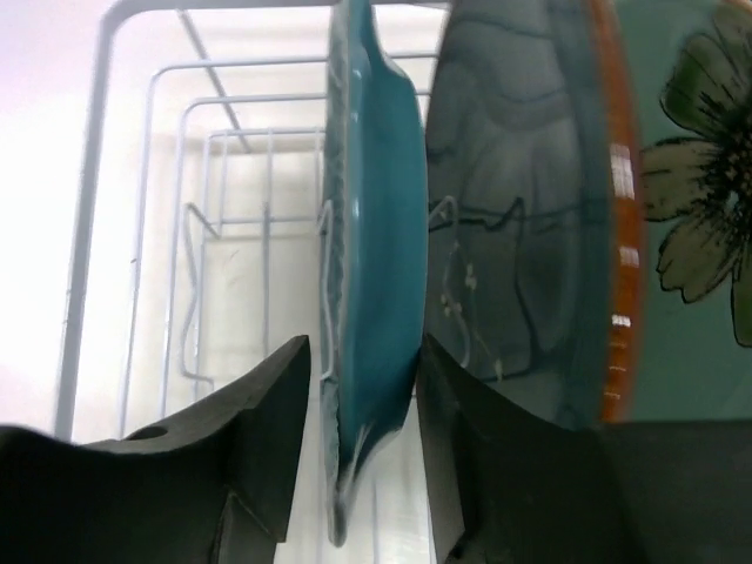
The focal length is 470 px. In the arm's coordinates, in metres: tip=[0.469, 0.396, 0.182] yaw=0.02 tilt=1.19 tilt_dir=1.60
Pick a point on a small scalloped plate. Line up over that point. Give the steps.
Small scalloped plate: pixel (376, 235)
Going straight down, the gripper lands at: (362, 345)
Error right in the image ≈ 0.006 m
Error up in the image ≈ 0.022 m
Image right, in the arm's axes = (cos(yaw), sin(yaw)) = (cos(0.02), sin(0.02)) = (1.000, 0.020)
Image up, in the arm's axes = (-sin(yaw), cos(yaw)) = (-0.020, 1.000)
Move = error right × image right + error up × image up = 0.006 × (1.000, 0.020) + 0.022 × (-0.020, 1.000) = (0.006, 0.022) m
New position = tip + move = (0.469, 0.396) + (0.006, 0.022) = (0.475, 0.418) m
Length of the move = √(0.006² + 0.022²) = 0.023 m
Lined up before moving (within 0.02 m)? 0.023 ≥ 0.02, so no
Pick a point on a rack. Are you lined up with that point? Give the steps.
Rack: pixel (88, 235)
Going straight down, the gripper lands at: (362, 345)
Error right in the image ≈ -0.117 m
Error up in the image ≈ 0.053 m
Image right, in the arm's axes = (cos(yaw), sin(yaw)) = (cos(0.02), sin(0.02)) = (1.000, 0.020)
Image up, in the arm's axes = (-sin(yaw), cos(yaw)) = (-0.020, 1.000)
Move = error right × image right + error up × image up = -0.117 × (1.000, 0.020) + 0.053 × (-0.020, 1.000) = (-0.118, 0.051) m
New position = tip + move = (0.469, 0.396) + (-0.118, 0.051) = (0.351, 0.447) m
Length of the move = √((-0.118)² + 0.051²) = 0.129 m
Lined up (within 0.02 m)? 0.129 ≥ 0.02, so no
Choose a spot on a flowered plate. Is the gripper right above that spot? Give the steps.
Flowered plate: pixel (693, 176)
Going straight down, the gripper lands at: (362, 345)
Error right in the image ≈ 0.107 m
Error up in the image ≈ 0.050 m
Image right, in the arm's axes = (cos(yaw), sin(yaw)) = (cos(0.02), sin(0.02)) = (1.000, 0.020)
Image up, in the arm's axes = (-sin(yaw), cos(yaw)) = (-0.020, 1.000)
Move = error right × image right + error up × image up = 0.107 × (1.000, 0.020) + 0.050 × (-0.020, 1.000) = (0.106, 0.052) m
New position = tip + move = (0.469, 0.396) + (0.106, 0.052) = (0.575, 0.448) m
Length of the move = √(0.106² + 0.052²) = 0.118 m
Lined up (within 0.02 m)? 0.118 ≥ 0.02, so no
